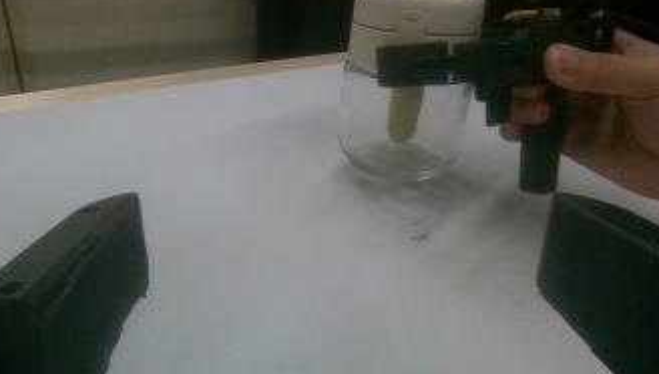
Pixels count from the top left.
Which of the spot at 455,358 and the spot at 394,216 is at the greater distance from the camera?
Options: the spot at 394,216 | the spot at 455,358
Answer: the spot at 394,216
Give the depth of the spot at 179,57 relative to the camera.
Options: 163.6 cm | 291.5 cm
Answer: 163.6 cm
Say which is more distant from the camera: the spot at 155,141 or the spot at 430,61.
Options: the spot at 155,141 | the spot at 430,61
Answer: the spot at 155,141
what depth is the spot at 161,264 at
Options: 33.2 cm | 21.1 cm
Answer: 21.1 cm
